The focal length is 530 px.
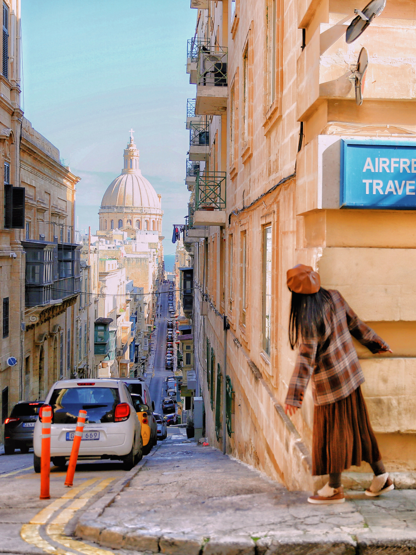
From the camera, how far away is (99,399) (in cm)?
745

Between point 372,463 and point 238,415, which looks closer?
point 372,463

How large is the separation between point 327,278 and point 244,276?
5916 millimetres

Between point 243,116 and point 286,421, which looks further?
point 243,116

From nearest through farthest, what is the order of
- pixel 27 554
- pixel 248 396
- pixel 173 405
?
pixel 27 554
pixel 248 396
pixel 173 405

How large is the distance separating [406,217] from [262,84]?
13.6ft

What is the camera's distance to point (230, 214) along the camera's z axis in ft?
41.8

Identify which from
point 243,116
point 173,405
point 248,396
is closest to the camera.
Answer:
point 248,396

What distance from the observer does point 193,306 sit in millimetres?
37781

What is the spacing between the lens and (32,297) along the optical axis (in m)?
21.9

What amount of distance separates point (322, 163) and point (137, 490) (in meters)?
3.47

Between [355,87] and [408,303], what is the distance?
5.87 ft

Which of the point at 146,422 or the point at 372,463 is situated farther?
the point at 146,422

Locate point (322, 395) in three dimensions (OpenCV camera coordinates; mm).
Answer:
(843, 869, 3938)

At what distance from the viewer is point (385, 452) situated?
4363mm

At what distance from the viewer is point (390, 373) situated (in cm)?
429

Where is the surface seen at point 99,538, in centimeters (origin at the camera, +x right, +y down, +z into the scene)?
(-76, 182, 371)

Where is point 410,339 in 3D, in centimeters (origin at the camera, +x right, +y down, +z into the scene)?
(171, 52, 448)

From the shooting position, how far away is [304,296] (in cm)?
397

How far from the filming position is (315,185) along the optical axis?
4375 mm

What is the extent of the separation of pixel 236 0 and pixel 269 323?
7.63 meters

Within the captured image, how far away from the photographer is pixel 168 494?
15.6 feet

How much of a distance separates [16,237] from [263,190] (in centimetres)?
1593
